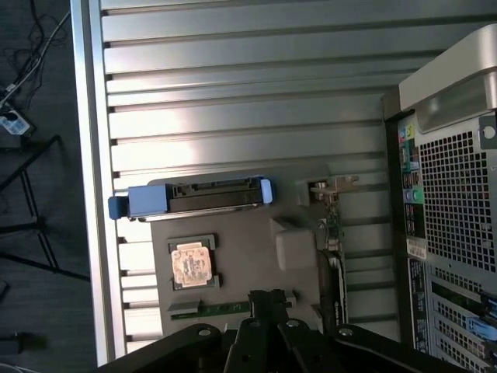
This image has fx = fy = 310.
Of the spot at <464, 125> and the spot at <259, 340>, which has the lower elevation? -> spot at <464, 125>
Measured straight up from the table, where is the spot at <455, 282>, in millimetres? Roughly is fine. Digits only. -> 68
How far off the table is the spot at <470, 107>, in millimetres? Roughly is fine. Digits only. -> 133
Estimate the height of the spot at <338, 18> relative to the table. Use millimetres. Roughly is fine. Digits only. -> 0
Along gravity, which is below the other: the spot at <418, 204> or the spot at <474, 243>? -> spot at <418, 204>
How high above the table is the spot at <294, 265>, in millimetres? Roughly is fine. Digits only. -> 145
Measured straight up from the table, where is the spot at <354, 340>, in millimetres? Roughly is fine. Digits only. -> 277
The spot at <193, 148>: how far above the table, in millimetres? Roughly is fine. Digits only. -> 0
